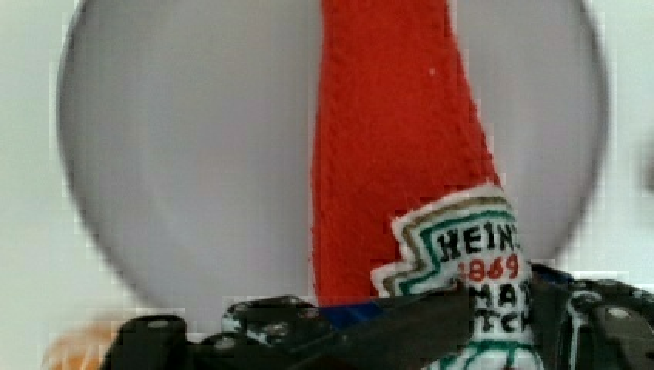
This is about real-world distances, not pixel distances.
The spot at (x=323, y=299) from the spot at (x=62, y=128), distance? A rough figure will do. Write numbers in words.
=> Thirteen centimetres
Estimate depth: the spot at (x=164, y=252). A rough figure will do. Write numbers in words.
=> Twenty centimetres
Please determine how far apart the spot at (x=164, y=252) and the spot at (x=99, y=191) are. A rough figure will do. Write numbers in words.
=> Four centimetres
